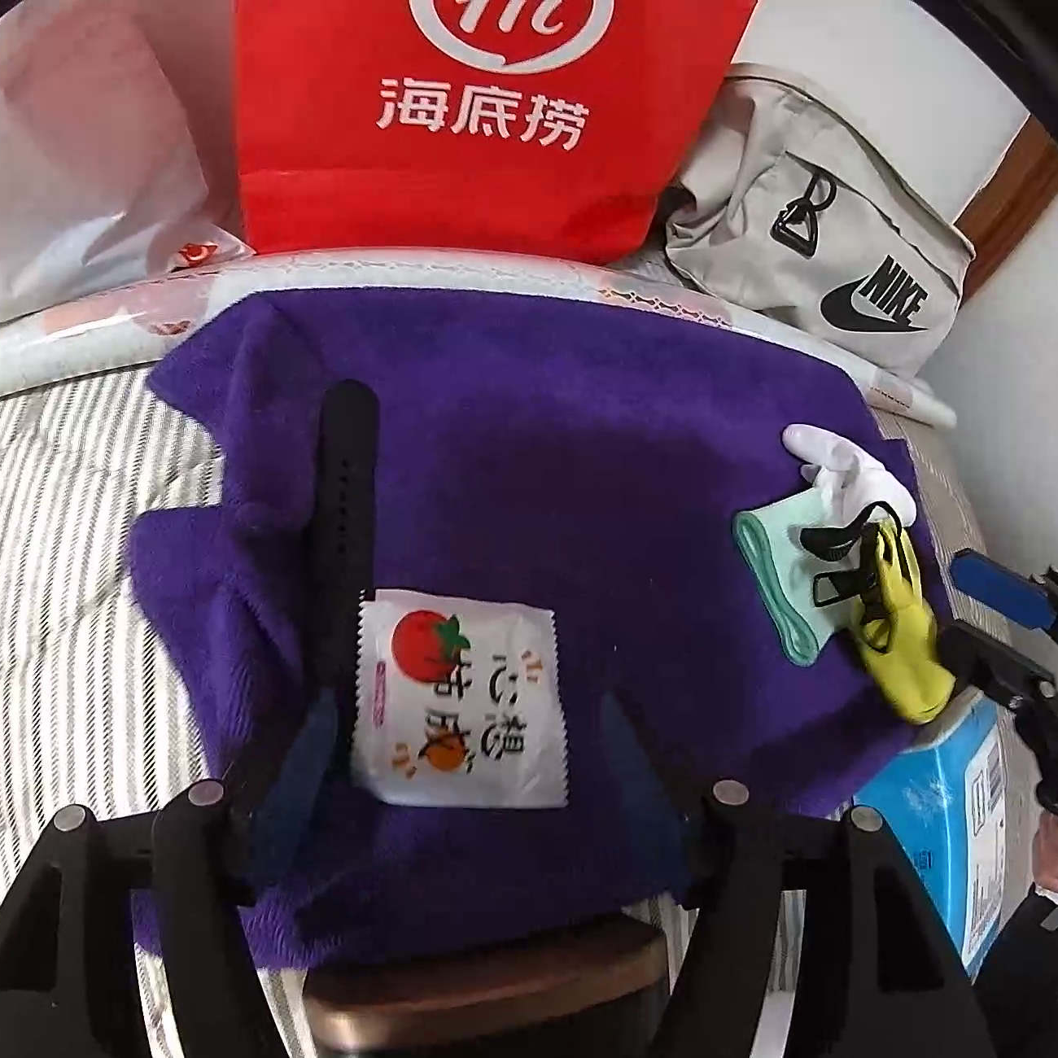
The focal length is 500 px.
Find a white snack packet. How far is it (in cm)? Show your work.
Location: (460, 710)
Edges: (458, 807), (462, 598)
Apparent size = √((462 - 458)² + (807 - 598)²) = 209 px
Actual size ≈ 6.3 cm
Distance from the camera = focal length · actual size / apparent size = 500 · 6.3 / 209 = 15.1 cm
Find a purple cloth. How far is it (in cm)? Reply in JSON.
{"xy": [573, 456], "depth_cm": 19.2}
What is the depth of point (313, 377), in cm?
16.5
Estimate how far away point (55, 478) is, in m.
0.148
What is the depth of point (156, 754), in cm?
12.5
